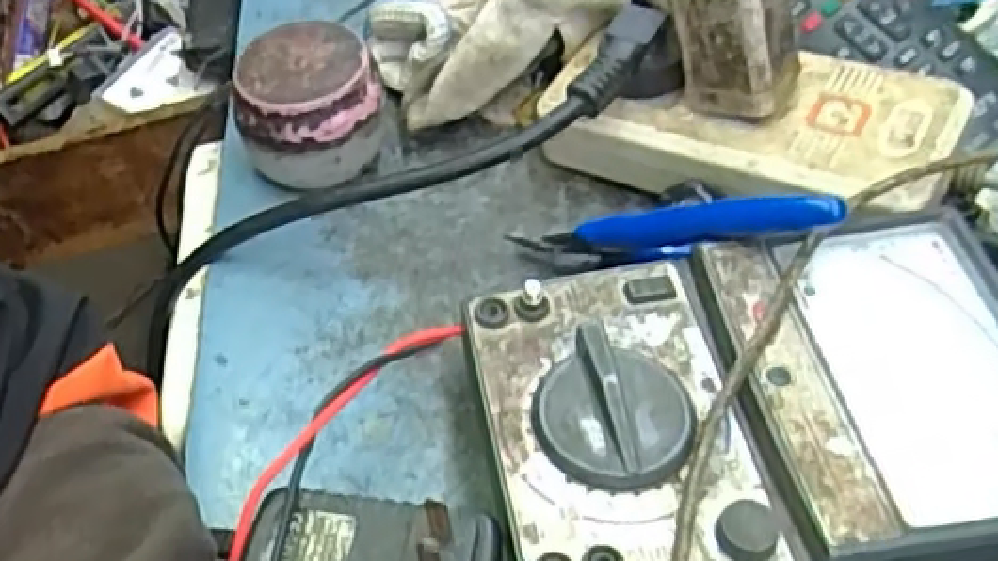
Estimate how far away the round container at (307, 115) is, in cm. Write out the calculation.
Edge pixels: (309, 20), (309, 191)
Real size ~ 7.2 cm
Size in the image = 191 - 20 = 171 px
Focal length ~ 1060 px
Depth = focal length * real size / size in the image = 1060 * 7.2 / 171 = 44.6 cm
